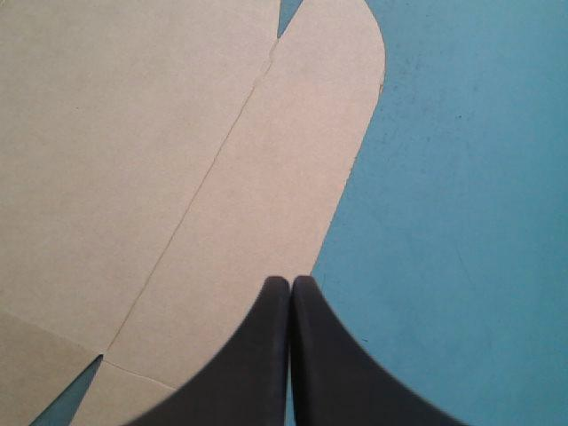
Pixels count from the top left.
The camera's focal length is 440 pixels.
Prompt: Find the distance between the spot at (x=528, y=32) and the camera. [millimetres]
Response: Roughly 464 mm.

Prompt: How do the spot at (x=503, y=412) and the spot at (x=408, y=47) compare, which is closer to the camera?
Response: Should be the spot at (x=503, y=412).

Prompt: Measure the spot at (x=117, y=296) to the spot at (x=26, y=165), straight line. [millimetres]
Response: Best guess: 105 mm.

